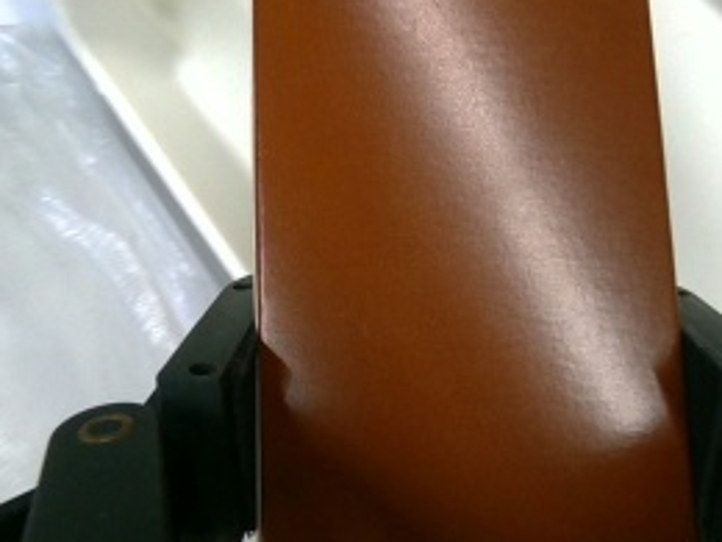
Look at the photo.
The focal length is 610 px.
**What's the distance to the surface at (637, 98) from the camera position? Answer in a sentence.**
The surface at (637, 98) sits 8.3 centimetres from the camera.

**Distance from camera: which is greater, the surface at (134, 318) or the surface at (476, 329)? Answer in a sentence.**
Of the surface at (134, 318) and the surface at (476, 329), the one farther from the camera is the surface at (134, 318).

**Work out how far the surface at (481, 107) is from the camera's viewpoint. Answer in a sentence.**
The surface at (481, 107) lies at roughly 8.4 centimetres from the camera.

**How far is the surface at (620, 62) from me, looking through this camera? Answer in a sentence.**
The distance between the camera and the surface at (620, 62) comes out to 8.4 centimetres.

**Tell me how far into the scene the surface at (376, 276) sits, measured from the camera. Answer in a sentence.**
The surface at (376, 276) is at a depth of 8.2 centimetres.

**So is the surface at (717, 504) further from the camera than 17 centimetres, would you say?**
nope

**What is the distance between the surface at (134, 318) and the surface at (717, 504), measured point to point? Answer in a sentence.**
The straight-line distance between the surface at (134, 318) and the surface at (717, 504) is 18.1 centimetres.

